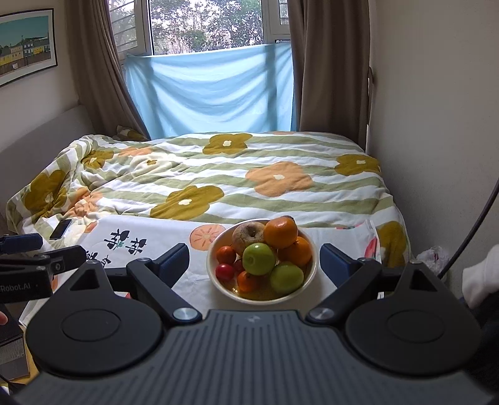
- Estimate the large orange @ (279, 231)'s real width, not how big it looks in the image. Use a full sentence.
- In reality, the large orange @ (279, 231) is 58 mm wide.
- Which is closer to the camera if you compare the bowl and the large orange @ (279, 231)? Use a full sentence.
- Out of the bowl and the large orange @ (279, 231), closest to the camera is the large orange.
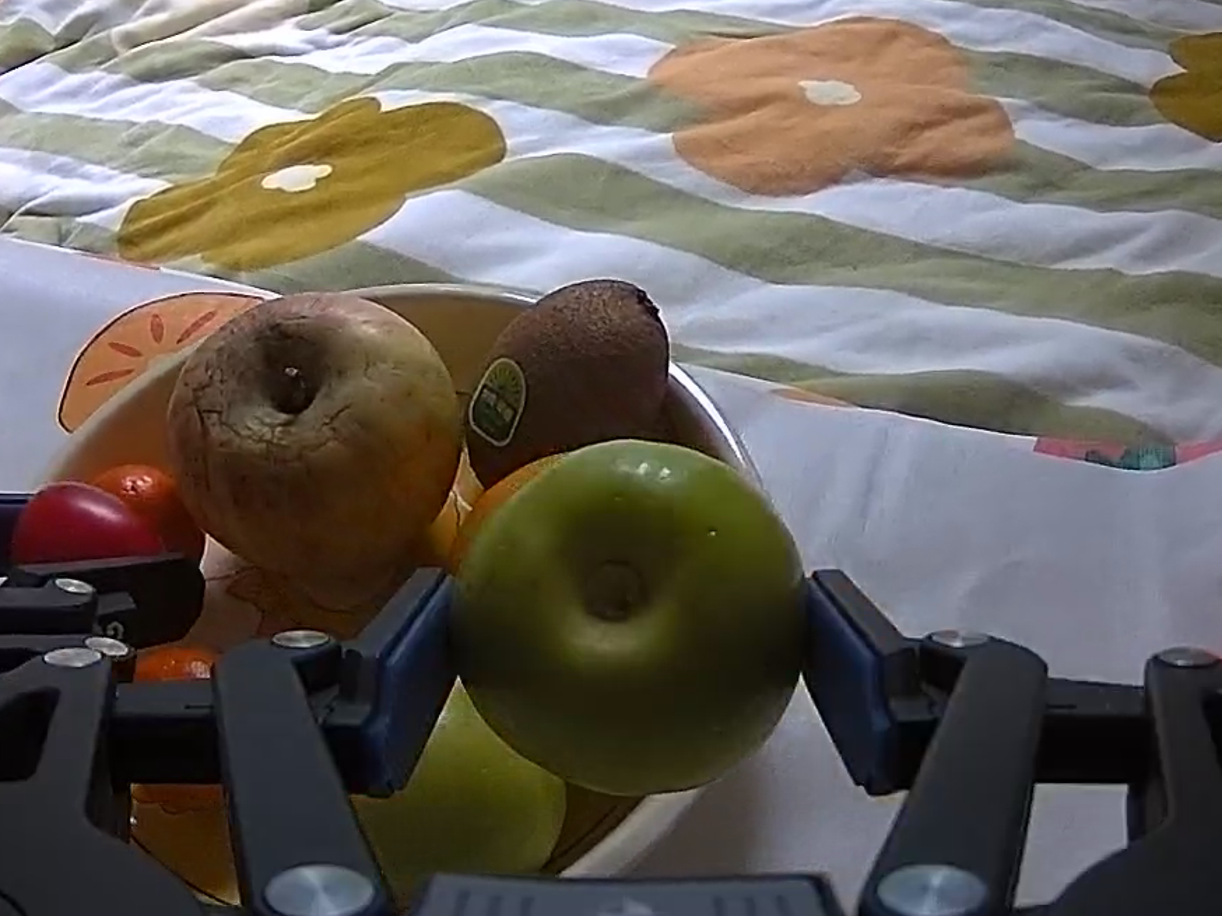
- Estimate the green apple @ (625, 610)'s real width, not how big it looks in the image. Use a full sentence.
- In reality, the green apple @ (625, 610) is 43 mm wide.
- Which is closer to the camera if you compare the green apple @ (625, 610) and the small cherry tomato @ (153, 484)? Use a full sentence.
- Out of the green apple @ (625, 610) and the small cherry tomato @ (153, 484), closest to the camera is the green apple.
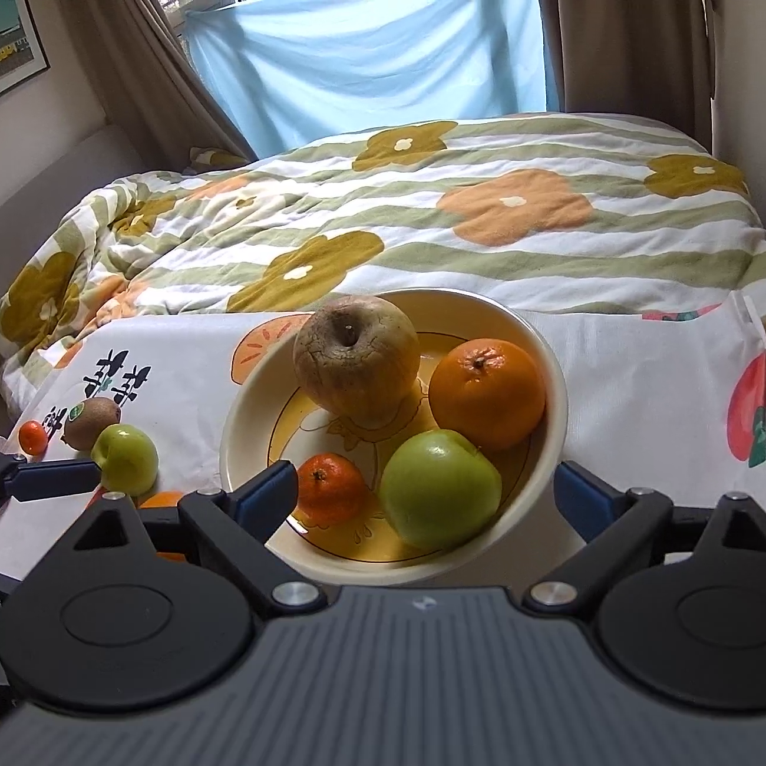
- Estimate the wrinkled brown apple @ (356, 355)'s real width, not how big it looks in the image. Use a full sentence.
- In reality, the wrinkled brown apple @ (356, 355) is 69 mm wide.
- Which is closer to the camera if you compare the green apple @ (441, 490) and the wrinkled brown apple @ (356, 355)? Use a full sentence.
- Out of the green apple @ (441, 490) and the wrinkled brown apple @ (356, 355), closest to the camera is the green apple.
